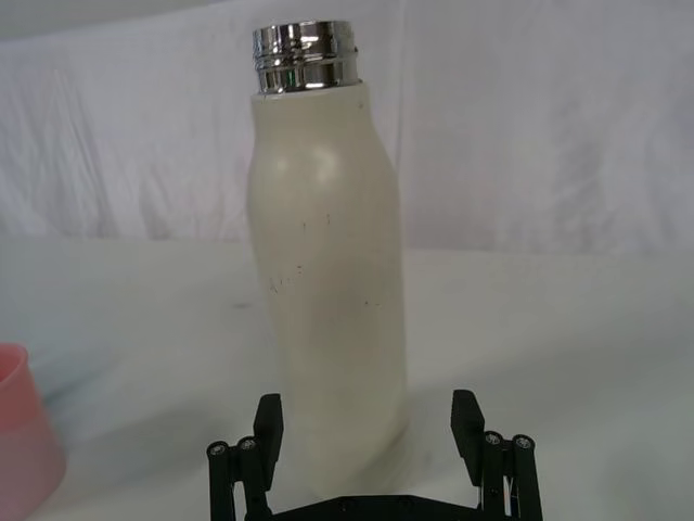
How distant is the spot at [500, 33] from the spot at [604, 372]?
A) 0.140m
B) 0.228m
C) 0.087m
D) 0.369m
D
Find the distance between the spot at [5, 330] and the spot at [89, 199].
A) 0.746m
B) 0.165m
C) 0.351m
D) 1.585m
C
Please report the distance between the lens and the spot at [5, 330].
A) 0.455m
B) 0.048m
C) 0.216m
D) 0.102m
A
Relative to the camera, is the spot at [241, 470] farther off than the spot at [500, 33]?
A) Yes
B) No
B
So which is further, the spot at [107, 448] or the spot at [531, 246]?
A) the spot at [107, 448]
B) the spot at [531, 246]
B
